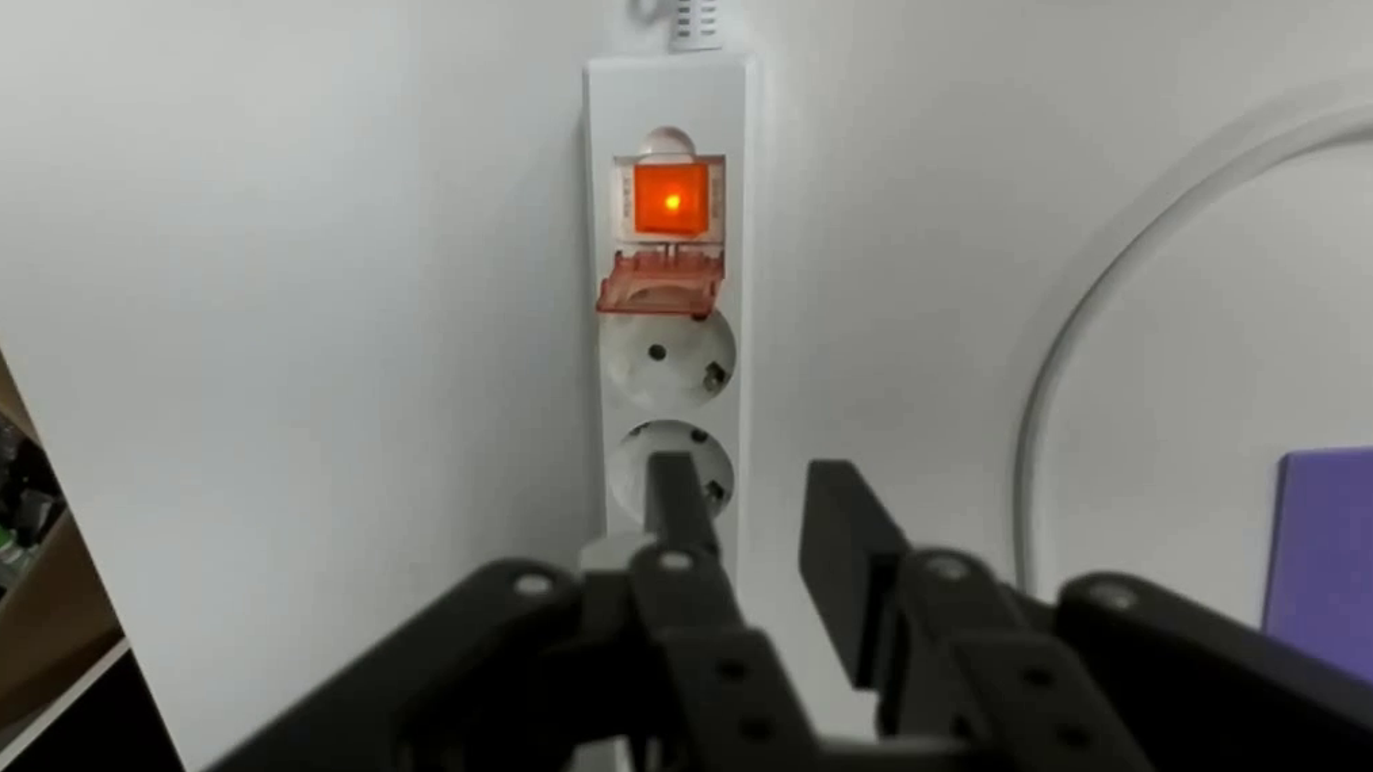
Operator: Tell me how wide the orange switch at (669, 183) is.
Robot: 2.0 cm
